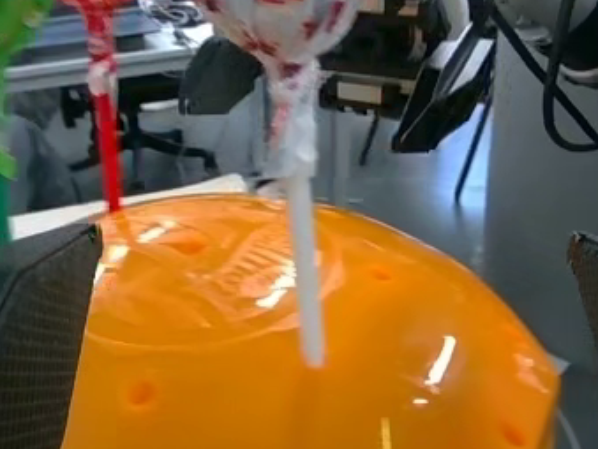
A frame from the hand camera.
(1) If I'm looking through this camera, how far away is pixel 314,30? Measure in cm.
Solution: Approximately 17.1 centimeters
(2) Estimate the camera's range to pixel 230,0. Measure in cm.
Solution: Approximately 16.8 centimeters
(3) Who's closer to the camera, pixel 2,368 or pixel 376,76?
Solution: Pixel 2,368
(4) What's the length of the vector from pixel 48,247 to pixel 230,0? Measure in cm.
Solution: Approximately 10.2 centimeters
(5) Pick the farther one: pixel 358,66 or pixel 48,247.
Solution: Pixel 358,66
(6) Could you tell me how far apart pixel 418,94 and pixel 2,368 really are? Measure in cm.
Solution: Approximately 24.3 centimeters
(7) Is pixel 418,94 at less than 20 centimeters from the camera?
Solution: No
